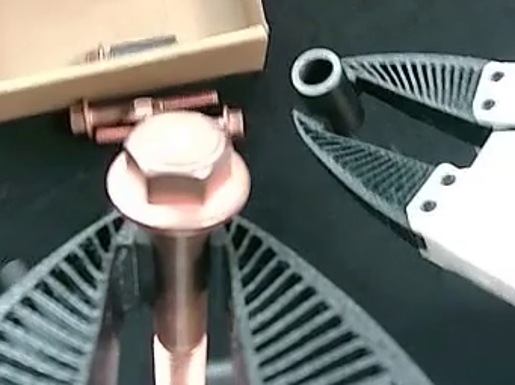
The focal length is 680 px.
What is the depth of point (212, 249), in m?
0.12
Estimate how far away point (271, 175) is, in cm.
35.0
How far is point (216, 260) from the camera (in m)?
0.12
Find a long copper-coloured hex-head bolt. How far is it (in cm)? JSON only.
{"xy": [86, 118], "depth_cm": 34.8}
